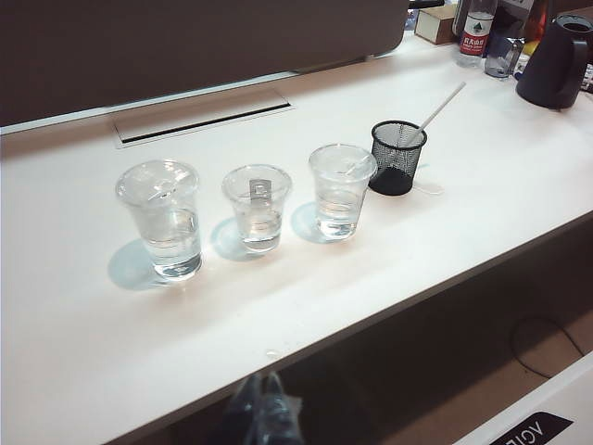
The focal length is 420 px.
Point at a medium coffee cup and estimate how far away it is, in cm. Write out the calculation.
Position in the image: (340, 190)
Opposite edges: (339, 142), (352, 234)
Apparent span = sqrt((352 - 339)**2 + (234 - 142)**2) = 93 px
Actual span ~ 14.2 cm
Distance = focal length * actual span / apparent span = 420 * 14.2 / 93 = 64.1 cm
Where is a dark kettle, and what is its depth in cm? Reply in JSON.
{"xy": [553, 60], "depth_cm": 94.6}
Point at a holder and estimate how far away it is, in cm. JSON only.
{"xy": [397, 158], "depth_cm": 68.8}
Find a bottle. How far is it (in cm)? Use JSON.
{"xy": [474, 29], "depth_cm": 109.8}
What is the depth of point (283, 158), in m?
0.817
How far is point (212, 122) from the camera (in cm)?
90.7
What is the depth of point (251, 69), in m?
1.021
